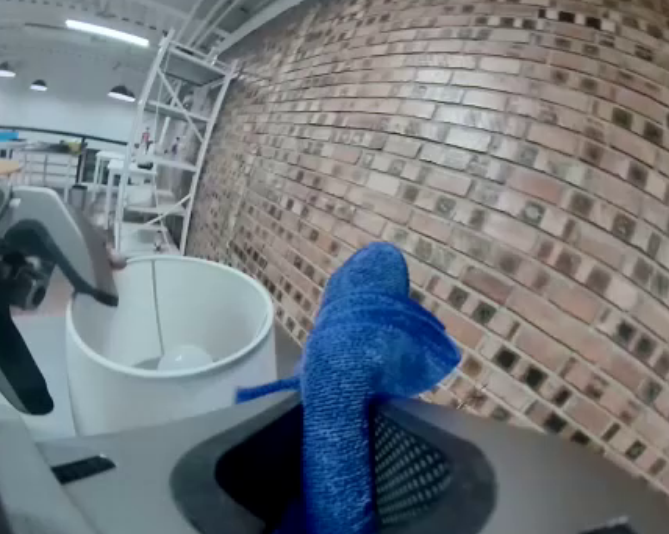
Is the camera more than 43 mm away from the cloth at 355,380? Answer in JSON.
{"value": true}
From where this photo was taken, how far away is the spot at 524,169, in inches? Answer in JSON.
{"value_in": 16.7}
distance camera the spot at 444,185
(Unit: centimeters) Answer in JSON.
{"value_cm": 55.2}
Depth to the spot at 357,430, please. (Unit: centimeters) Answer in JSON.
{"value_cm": 7.9}
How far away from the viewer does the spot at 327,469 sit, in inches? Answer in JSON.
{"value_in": 2.9}
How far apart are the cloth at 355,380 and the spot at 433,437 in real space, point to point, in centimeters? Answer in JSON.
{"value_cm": 3.8}
